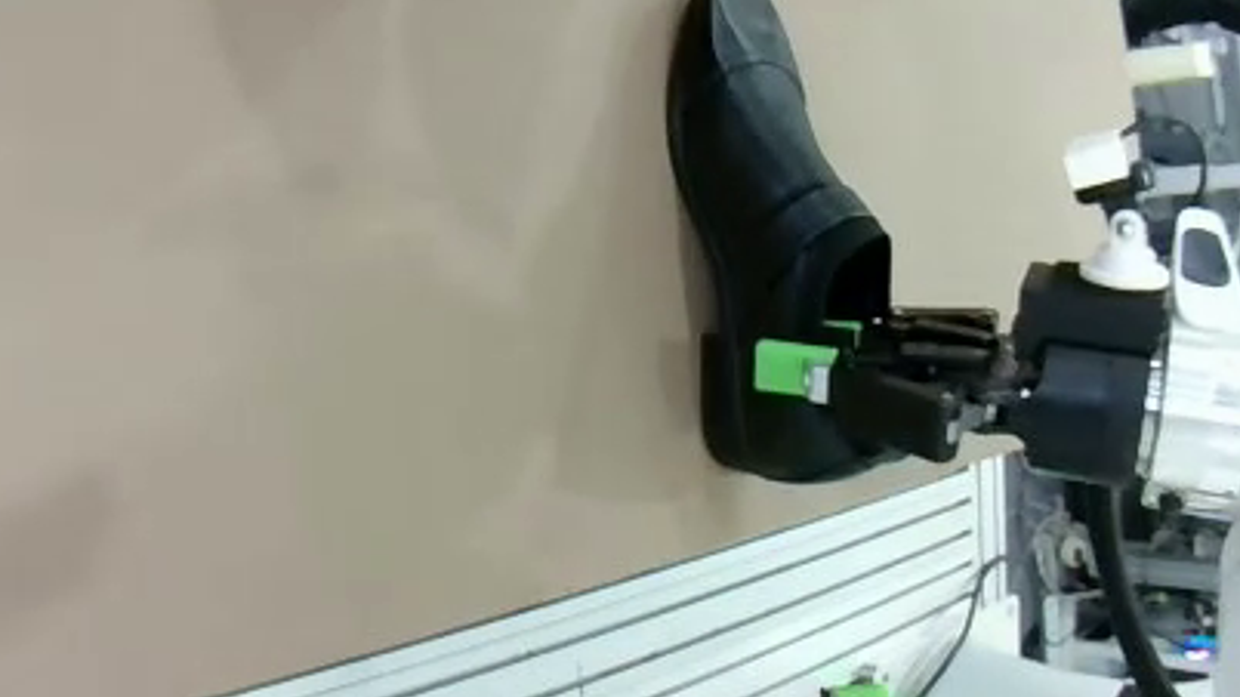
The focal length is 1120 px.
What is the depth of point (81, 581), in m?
0.403
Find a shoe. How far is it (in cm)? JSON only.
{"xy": [797, 254], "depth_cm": 51.3}
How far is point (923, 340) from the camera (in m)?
0.489
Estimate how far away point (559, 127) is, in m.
0.521
